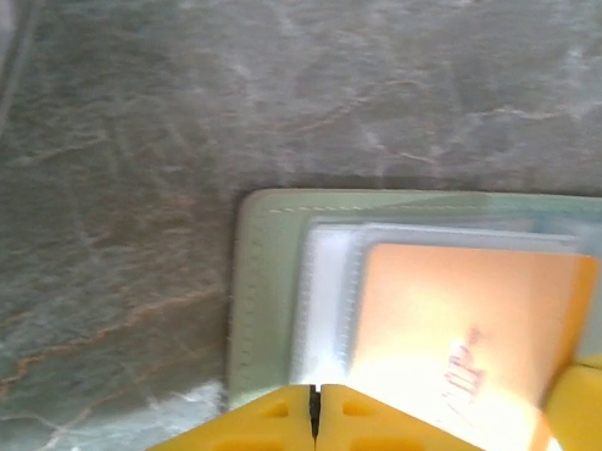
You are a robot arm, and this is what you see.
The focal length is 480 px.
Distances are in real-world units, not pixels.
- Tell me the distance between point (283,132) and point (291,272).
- 2.8 cm
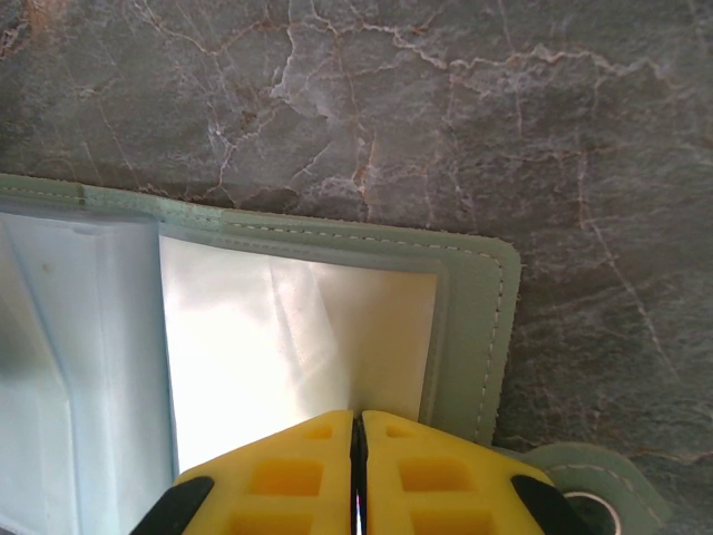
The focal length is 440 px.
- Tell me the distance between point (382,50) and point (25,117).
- 9.3 cm
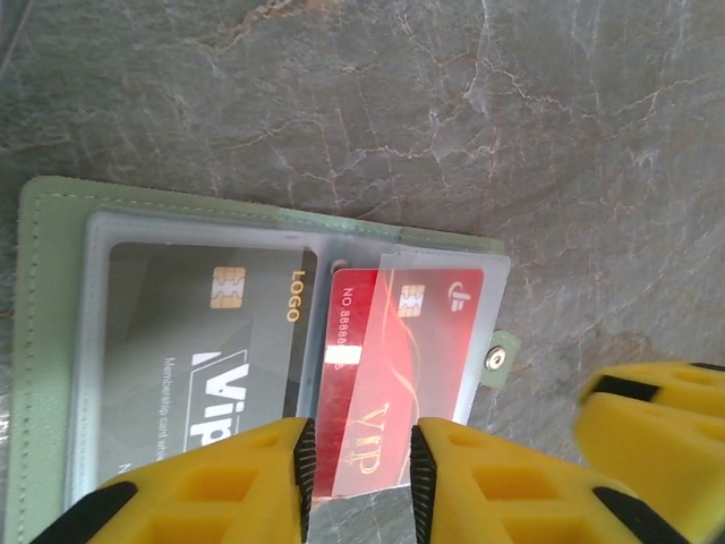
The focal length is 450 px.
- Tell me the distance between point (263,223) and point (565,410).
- 23.1 cm
